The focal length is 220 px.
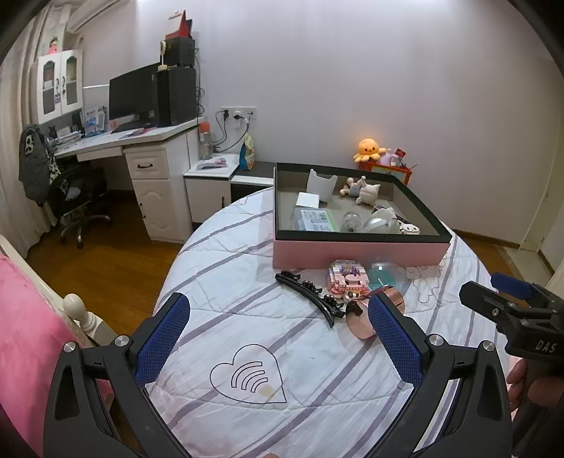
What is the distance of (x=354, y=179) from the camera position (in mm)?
446

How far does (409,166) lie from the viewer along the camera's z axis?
134.7cm

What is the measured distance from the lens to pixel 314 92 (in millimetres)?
1162

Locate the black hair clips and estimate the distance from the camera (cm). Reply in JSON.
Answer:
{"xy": [306, 292], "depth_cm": 23.8}

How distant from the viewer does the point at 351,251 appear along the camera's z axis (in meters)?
0.263

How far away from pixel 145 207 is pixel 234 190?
0.577 meters

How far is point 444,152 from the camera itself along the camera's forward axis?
3.987 feet

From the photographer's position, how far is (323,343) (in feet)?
0.635

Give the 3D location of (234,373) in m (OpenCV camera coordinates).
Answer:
(-0.038, 0.128, 0.163)

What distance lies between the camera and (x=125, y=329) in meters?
0.806

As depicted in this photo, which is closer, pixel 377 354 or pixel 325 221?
pixel 377 354

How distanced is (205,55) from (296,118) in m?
0.786

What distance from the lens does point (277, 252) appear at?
10.33 inches

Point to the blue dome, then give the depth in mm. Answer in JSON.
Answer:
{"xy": [382, 275], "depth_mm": 258}

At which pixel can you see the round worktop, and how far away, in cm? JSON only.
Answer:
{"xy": [246, 327], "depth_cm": 20.3}

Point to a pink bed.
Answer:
(25, 334)

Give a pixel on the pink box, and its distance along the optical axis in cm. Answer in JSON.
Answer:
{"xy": [356, 252], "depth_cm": 26.4}

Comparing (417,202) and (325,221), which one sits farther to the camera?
(417,202)

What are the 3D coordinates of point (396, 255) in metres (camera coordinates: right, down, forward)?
(0.167, 0.034, 0.270)

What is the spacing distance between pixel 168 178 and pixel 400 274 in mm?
1141

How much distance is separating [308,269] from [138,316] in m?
1.031

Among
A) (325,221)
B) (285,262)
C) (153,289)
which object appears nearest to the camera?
(285,262)

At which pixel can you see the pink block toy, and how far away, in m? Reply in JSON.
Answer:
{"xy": [347, 279], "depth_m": 0.238}
